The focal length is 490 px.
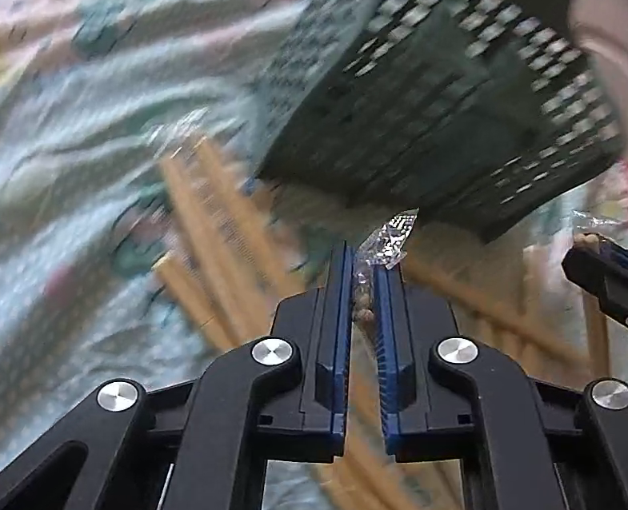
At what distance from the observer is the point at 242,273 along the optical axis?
21.5 cm

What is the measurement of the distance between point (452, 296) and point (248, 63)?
6.97 inches

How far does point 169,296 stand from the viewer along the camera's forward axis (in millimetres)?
196

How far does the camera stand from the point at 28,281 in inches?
6.39

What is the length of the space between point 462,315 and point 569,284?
0.130 metres

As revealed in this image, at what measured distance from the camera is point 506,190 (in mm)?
265

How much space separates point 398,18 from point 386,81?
7.3 centimetres

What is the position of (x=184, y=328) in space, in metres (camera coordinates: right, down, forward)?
(-0.052, 0.031, 0.194)

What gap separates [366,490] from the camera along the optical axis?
7.92 inches

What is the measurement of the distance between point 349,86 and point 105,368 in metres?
0.145

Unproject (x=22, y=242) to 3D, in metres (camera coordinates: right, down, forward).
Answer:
(-0.113, 0.001, 0.169)

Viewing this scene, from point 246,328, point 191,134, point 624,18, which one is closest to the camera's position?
point 246,328

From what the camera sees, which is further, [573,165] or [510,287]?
[510,287]

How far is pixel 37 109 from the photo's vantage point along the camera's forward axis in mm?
190

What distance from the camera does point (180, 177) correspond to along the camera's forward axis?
21.5 centimetres

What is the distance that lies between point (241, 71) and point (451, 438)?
9.48 inches

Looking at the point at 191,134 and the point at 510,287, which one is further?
the point at 510,287

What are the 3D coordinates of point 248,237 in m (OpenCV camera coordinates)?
(-0.029, -0.007, 0.222)

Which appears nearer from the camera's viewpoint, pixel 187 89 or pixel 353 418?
pixel 353 418

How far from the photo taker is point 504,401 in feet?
0.224

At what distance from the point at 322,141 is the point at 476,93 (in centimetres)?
7.2

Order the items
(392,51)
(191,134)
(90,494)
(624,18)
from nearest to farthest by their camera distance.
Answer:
1. (90,494)
2. (392,51)
3. (191,134)
4. (624,18)

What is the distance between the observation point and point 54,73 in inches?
7.84
